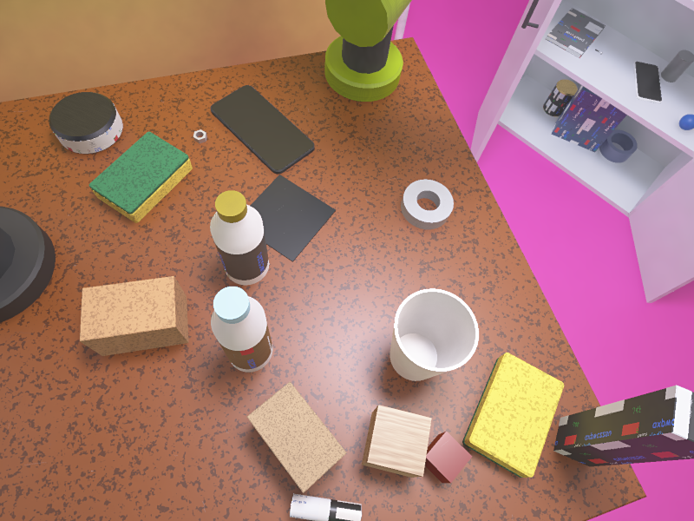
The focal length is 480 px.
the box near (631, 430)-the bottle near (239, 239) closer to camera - The box
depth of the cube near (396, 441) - 46.9 cm
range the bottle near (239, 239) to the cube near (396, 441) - 25.7 cm
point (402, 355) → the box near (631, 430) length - 20.5 cm
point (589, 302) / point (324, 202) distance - 110.2 cm
